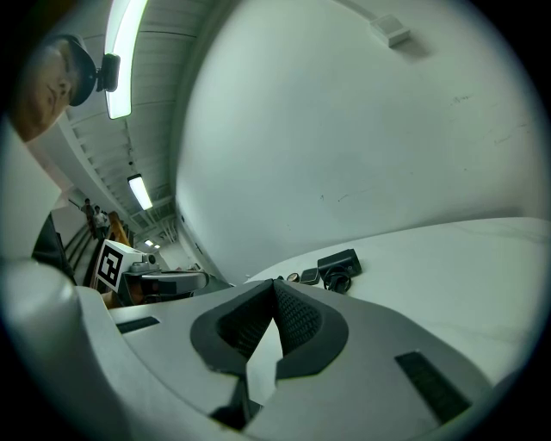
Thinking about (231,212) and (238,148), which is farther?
(231,212)

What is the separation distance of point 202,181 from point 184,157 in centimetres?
47.9

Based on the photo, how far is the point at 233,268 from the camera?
5.569ft

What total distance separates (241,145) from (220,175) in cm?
33.6

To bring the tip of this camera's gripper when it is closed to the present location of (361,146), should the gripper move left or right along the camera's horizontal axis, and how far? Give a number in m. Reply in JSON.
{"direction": "right", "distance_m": 0.275}

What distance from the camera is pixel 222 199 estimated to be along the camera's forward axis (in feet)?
3.359

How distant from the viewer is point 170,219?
3386mm

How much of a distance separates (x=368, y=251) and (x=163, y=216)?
4.495 meters

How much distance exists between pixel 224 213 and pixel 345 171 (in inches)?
39.42

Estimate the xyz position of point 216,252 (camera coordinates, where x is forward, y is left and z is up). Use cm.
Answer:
(194.0, 94.2, -55.4)

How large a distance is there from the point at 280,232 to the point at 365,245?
45.0 cm

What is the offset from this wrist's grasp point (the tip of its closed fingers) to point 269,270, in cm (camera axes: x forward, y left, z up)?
(55.8, 2.2, -22.3)

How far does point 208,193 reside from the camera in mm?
1151

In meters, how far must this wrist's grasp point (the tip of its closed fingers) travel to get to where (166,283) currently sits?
0.174

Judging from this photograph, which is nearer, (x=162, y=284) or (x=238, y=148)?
(x=162, y=284)

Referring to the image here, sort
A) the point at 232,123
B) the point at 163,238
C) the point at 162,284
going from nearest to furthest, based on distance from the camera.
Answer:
the point at 162,284
the point at 232,123
the point at 163,238

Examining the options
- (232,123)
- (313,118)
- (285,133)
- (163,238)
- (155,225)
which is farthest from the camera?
(163,238)

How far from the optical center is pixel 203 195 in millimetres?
1261

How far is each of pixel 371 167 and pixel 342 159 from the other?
9.9cm

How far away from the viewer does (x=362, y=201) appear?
15.86 inches

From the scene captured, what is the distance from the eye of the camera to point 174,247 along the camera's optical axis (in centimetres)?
402.9

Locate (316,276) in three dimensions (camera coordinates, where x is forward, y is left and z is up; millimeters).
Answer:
(396, -135, -190)

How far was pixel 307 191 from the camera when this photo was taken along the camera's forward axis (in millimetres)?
525

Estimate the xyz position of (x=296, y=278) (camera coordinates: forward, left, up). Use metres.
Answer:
(0.443, -0.077, -0.219)

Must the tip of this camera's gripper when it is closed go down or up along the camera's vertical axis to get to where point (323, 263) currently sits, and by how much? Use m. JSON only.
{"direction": "down", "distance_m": 0.080}

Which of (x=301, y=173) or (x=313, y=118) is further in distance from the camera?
(x=301, y=173)

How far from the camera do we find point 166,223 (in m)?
3.496
